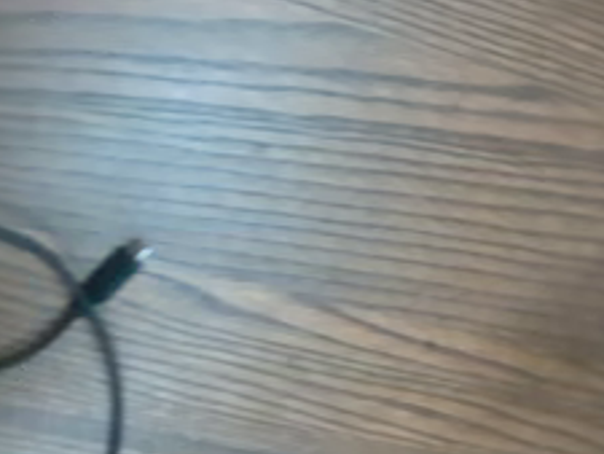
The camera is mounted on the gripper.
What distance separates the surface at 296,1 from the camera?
The camera is 38.2 cm from the surface at 296,1.
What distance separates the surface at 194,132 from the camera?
The camera is 37.1 cm from the surface at 194,132.
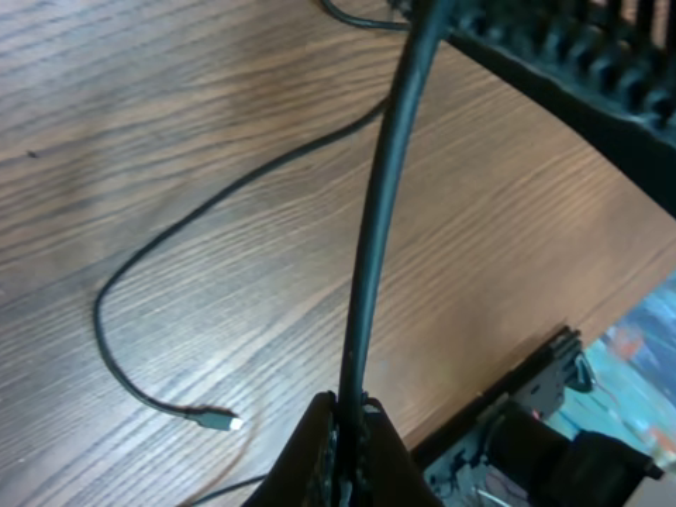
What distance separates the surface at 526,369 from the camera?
The camera is 48.7 cm from the surface at 526,369.
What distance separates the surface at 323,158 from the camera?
The camera is 32.0 cm from the surface at 323,158.
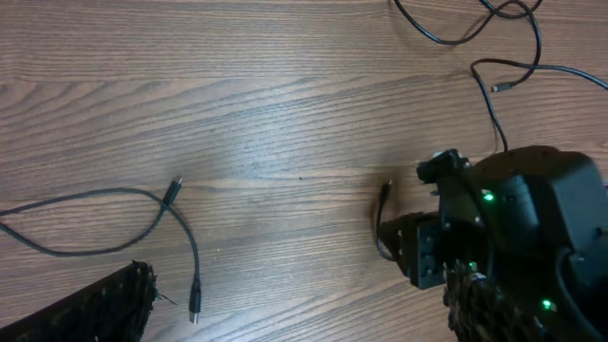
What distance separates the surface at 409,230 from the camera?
The camera is 30.2 cm from the surface at 409,230.
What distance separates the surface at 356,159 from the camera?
The camera is 41.5 cm from the surface at 356,159.
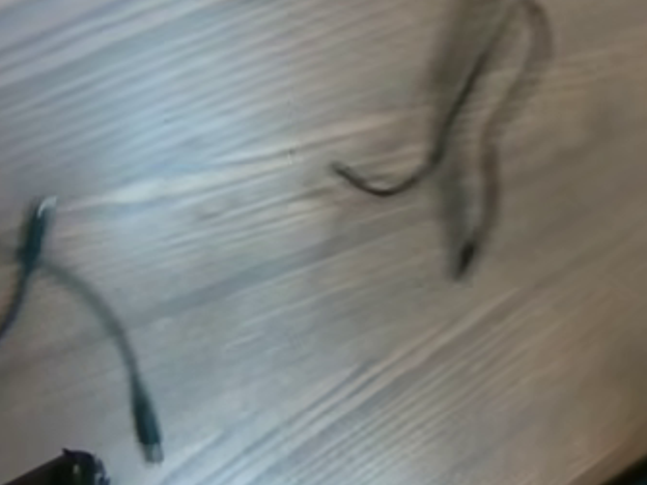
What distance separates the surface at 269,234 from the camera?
The camera is 41.9 cm from the surface at 269,234.
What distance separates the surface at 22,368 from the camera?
The camera is 37.8 cm from the surface at 22,368.
